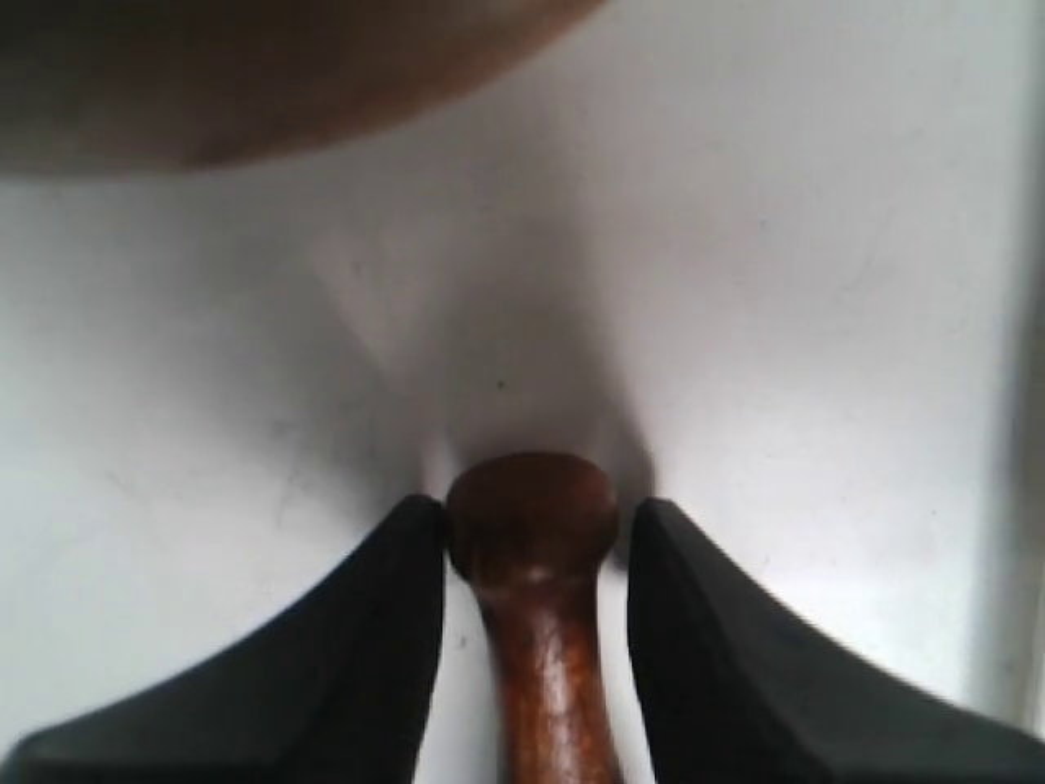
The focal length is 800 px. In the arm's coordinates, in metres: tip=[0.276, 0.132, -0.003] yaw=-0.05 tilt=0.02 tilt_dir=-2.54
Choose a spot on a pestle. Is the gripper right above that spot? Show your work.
Pestle: at (538, 515)
Going straight down, the gripper lands at: (531, 586)
Offset right in the image ≈ 0.001 m
Offset up in the image ≈ 0.016 m
Image right, in the arm's axes = (cos(yaw), sin(yaw)) = (cos(-0.05), sin(-0.05)) = (0.999, -0.050)
Image up, in the arm's axes = (-sin(yaw), cos(yaw)) = (0.050, 0.999)
Move = offset right * image right + offset up * image up = 0.001 * (0.999, -0.050) + 0.016 * (0.050, 0.999) = (0.002, 0.016) m
Target = tip + move = (0.276, 0.132) + (0.002, 0.016) = (0.278, 0.148) m
Distance to move = sqrt(0.002^2 + 0.016^2) = 0.016 m
Lined up (within 0.02 m)? 0.016 < 0.02, so yes
